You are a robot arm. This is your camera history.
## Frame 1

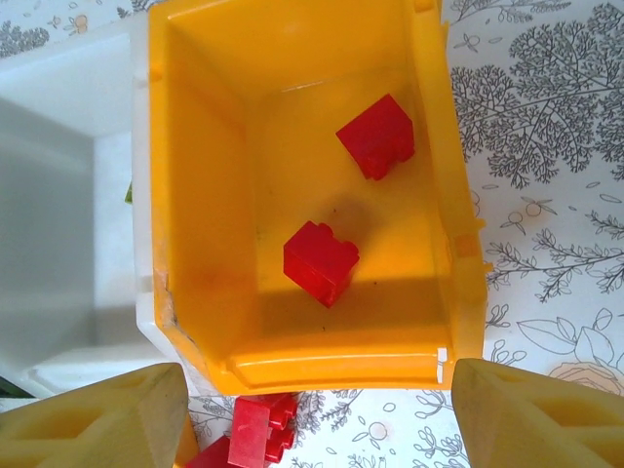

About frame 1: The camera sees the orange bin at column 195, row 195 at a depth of 17.0 centimeters.
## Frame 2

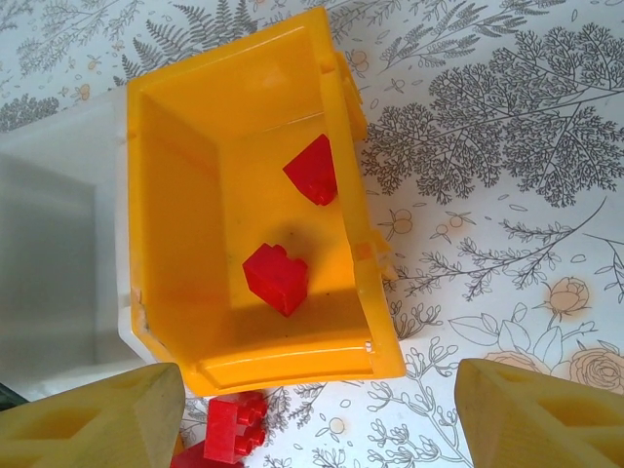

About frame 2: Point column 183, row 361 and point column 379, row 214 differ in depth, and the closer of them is point column 183, row 361.
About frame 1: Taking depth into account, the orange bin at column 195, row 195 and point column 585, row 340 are 19.1 centimeters apart.
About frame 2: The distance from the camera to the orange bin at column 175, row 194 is 22.1 centimeters.
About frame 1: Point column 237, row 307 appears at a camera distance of 19.2 centimeters.
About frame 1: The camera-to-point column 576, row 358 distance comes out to 17.5 centimeters.
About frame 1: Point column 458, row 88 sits 20.5 centimeters from the camera.
